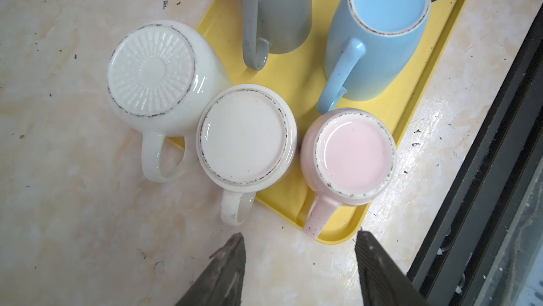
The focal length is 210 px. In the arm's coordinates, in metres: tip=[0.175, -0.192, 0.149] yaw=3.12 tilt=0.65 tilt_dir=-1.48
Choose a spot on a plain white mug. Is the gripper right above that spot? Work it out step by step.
Plain white mug: at (245, 133)
Spot straight below the gripper: (306, 211)
Gap right in the image ≈ -0.046 m
Gap up in the image ≈ 0.058 m
Image right, in the arm's axes = (cos(yaw), sin(yaw)) = (cos(3.12), sin(3.12)) = (-1.000, 0.022)
Image up, in the arm's axes = (-sin(yaw), cos(yaw)) = (-0.022, -1.000)
Move = gap right · image right + gap up · image up = -0.046 · (-1.000, 0.022) + 0.058 · (-0.022, -1.000) = (0.045, -0.059) m
New position = tip + move = (0.175, -0.192) + (0.045, -0.059) = (0.220, -0.251) m
Distance to move = √(0.045² + (-0.059)²) = 0.074 m
Lined up (within 0.02 m)? 0.074 ≥ 0.02, so no
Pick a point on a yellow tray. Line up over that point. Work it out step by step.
Yellow tray: at (288, 77)
Spot straight below the gripper: (306, 211)
Gap right in the image ≈ -0.023 m
Gap up in the image ≈ 0.134 m
Image right, in the arm's axes = (cos(yaw), sin(yaw)) = (cos(3.12), sin(3.12)) = (-1.000, 0.022)
Image up, in the arm's axes = (-sin(yaw), cos(yaw)) = (-0.022, -1.000)
Move = gap right · image right + gap up · image up = -0.023 · (-1.000, 0.022) + 0.134 · (-0.022, -1.000) = (0.020, -0.135) m
New position = tip + move = (0.175, -0.192) + (0.020, -0.135) = (0.195, -0.327) m
Distance to move = √(0.020² + (-0.135)²) = 0.136 m
Lined up already (within 0.02 m)? 0.136 ≥ 0.02, so no
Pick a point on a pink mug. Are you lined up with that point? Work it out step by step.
Pink mug: at (352, 156)
Spot straight below the gripper: (306, 211)
Gap right in the image ≈ 0.032 m
Gap up in the image ≈ 0.040 m
Image right, in the arm's axes = (cos(yaw), sin(yaw)) = (cos(3.12), sin(3.12)) = (-1.000, 0.022)
Image up, in the arm's axes = (-sin(yaw), cos(yaw)) = (-0.022, -1.000)
Move = gap right · image right + gap up · image up = 0.032 · (-1.000, 0.022) + 0.040 · (-0.022, -1.000) = (-0.033, -0.039) m
New position = tip + move = (0.175, -0.192) + (-0.033, -0.039) = (0.142, -0.231) m
Distance to move = √((-0.033)² + (-0.039)²) = 0.051 m
Lined up (within 0.02 m)? 0.051 ≥ 0.02, so no
